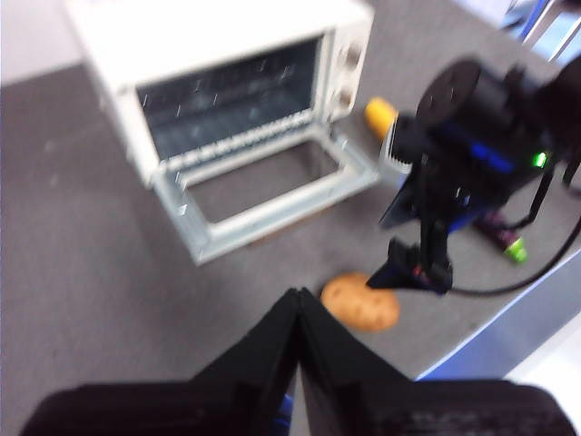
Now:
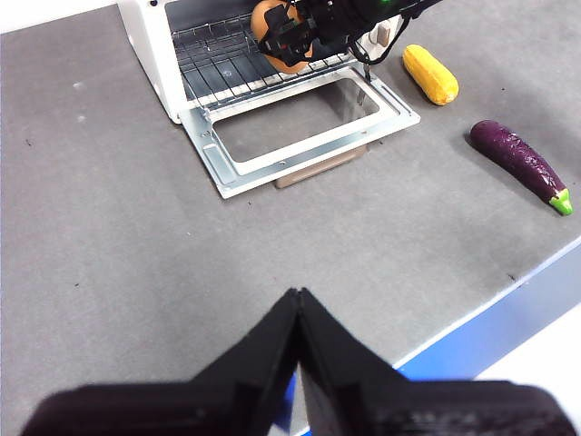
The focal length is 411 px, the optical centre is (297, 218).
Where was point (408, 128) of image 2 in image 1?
[371, 184]
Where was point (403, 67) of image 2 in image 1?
[365, 123]
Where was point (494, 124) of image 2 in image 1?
hidden
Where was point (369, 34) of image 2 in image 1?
[332, 96]
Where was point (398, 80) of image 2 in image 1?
[361, 136]
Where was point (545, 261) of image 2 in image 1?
[501, 309]
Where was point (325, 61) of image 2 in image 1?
[292, 121]
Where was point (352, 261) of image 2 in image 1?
hidden
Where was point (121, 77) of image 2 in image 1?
[93, 137]
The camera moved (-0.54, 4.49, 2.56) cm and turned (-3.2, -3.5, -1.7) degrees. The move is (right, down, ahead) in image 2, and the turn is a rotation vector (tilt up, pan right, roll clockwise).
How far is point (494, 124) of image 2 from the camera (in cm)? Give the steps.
Match in image 1: hidden, so can't triangulate
Estimated depth: about 57.4 cm
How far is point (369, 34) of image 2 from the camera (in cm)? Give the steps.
Match in image 1: (332, 96)
Lens distortion: small
Without the rotation = (332, 96) rotated by (3.2, 3.5, 1.7) degrees = (362, 71)
Parallax in y = 71 - 34 = 37 px
Pixels from centre = 71 - 218 = -147 px
Depth = (focal length * move down - pixels from centre * move ahead) / parallax = (411 * 4.49 - (-147) * 2.56) / 37 = (1845.39 - (-376.32)) / 37 = 2221.71 / 37 = 60.0 cm
